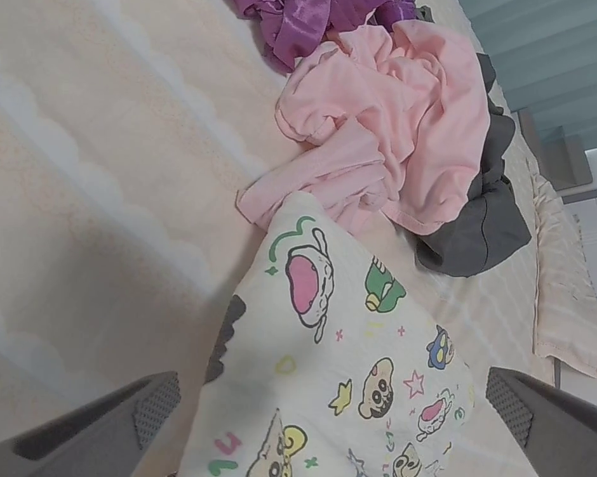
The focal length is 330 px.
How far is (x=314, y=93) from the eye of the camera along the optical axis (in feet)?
0.709

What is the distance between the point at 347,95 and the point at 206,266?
0.151 m

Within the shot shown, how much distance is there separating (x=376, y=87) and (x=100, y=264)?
22.3cm

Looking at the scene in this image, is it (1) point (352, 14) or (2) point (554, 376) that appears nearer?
(1) point (352, 14)

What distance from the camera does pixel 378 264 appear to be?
0.692ft

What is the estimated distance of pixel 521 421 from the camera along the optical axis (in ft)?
0.228

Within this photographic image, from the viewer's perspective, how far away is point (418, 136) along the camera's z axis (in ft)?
0.847

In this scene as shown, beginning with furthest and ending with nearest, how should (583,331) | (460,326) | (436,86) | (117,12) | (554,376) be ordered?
(554,376), (583,331), (460,326), (436,86), (117,12)

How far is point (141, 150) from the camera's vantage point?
0.160 m

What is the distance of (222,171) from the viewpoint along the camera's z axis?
0.192 m

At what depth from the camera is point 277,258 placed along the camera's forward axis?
0.158 meters

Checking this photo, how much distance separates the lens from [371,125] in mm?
232

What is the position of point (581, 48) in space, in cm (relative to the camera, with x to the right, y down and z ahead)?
(119.4, -80.5, 95.7)

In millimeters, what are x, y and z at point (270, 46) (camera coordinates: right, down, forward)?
(-24, -149, 233)

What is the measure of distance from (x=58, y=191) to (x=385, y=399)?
0.222 m

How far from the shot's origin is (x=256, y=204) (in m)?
0.195

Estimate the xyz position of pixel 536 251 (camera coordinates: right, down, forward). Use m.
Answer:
(0.725, 0.049, 0.853)

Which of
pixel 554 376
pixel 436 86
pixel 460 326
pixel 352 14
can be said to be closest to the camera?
pixel 352 14

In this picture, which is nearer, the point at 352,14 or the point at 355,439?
the point at 355,439

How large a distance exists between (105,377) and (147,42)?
0.583 feet

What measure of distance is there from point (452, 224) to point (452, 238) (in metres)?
0.014

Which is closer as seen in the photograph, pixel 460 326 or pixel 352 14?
pixel 352 14

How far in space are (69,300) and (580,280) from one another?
129.8 cm
